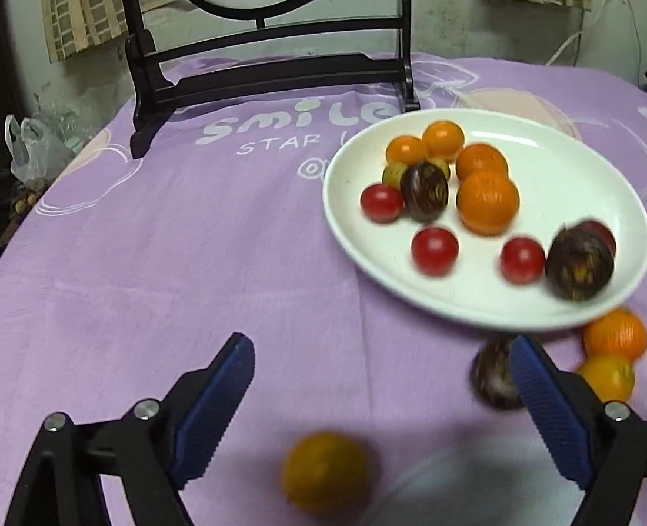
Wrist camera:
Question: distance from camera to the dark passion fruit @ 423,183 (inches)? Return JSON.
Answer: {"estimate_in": 9.3}

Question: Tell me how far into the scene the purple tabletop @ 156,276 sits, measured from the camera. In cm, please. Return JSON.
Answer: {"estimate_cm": 25.7}

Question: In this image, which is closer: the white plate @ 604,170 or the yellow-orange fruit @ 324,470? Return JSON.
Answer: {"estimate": "yellow-orange fruit"}

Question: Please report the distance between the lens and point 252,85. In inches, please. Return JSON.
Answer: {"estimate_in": 16.3}

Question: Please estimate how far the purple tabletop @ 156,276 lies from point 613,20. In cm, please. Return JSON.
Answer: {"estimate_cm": 136.7}

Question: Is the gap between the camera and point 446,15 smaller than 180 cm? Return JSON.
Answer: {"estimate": true}

